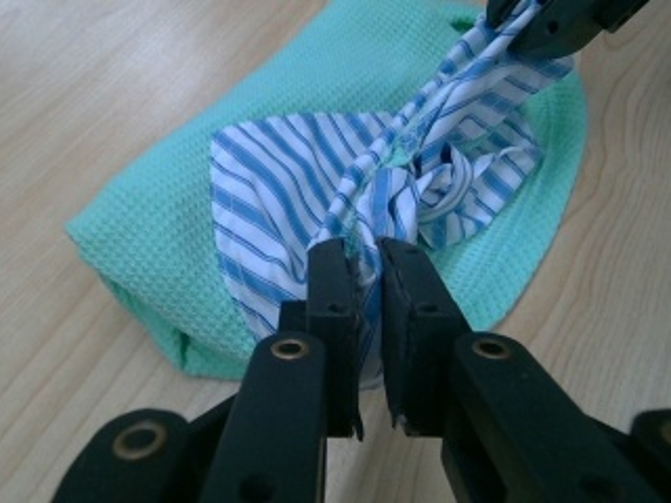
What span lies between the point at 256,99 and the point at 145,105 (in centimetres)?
6.4

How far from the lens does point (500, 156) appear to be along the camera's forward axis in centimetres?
16.0

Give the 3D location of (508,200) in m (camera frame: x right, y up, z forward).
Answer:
(0.060, 0.018, 0.161)

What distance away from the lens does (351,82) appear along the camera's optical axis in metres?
0.169

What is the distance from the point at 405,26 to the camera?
18.4cm

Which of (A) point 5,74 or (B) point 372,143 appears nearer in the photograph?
(B) point 372,143

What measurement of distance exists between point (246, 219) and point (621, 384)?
11.8cm

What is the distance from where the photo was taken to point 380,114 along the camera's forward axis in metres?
0.168

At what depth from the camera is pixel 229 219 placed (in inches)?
5.36

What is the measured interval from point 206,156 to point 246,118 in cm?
2.0

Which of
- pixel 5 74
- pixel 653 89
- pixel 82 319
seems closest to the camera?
pixel 82 319

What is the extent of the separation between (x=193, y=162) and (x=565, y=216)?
12.7cm

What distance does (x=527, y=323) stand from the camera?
0.469 feet

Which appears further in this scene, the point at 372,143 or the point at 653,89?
the point at 653,89

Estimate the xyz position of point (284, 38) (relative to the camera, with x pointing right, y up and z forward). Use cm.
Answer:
(-2.4, 9.8, 20.7)

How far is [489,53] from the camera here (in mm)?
129

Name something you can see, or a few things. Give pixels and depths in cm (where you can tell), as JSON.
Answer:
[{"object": "striped cloth", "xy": [374, 189]}, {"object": "green towel", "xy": [164, 239], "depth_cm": 13.7}]

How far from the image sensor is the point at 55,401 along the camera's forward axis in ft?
0.458
